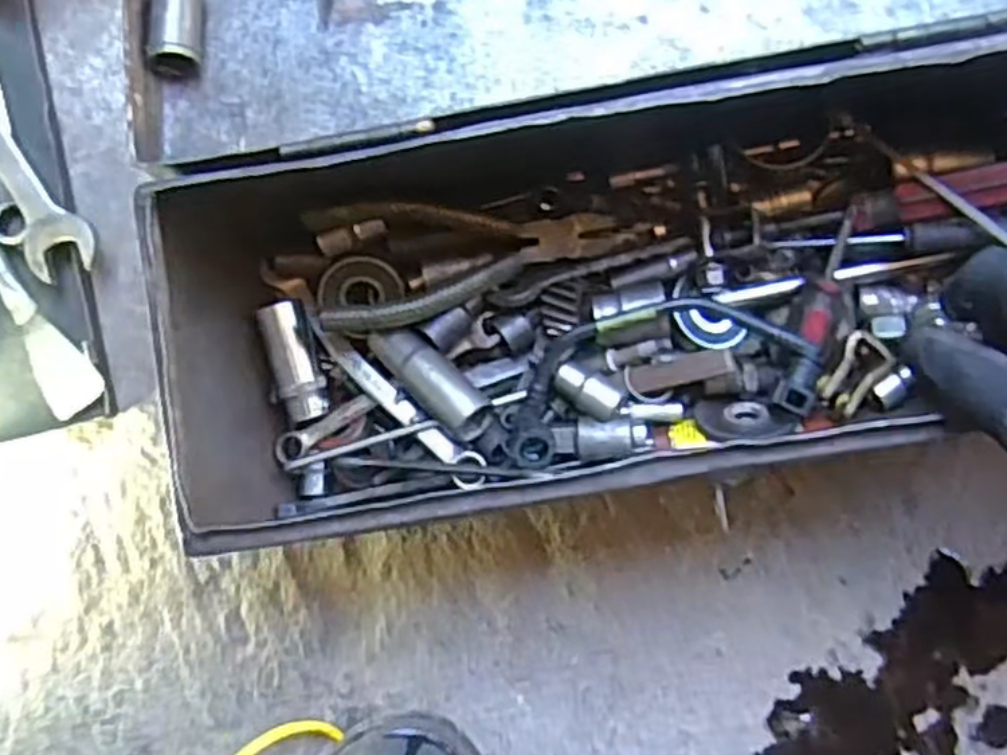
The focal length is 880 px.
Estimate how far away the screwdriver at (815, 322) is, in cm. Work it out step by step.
Edges: (856, 204), (786, 412)
Actual size across the view ≈ 11.3 cm
Apparent size = √((856 − 786)² + (412 − 204)²) = 219 px
Depth = focal length × actual size ÷ apparent size = 880 × 11.3 ÷ 219 = 45.4 cm
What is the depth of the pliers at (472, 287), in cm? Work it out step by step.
Edges: (318, 321), (613, 216)
Actual size across the view ≈ 16.2 cm
Apparent size = √((613 − 318)² + (321 − 216)²) = 313 px
Depth = focal length × actual size ÷ apparent size = 880 × 16.2 ÷ 313 = 45.5 cm
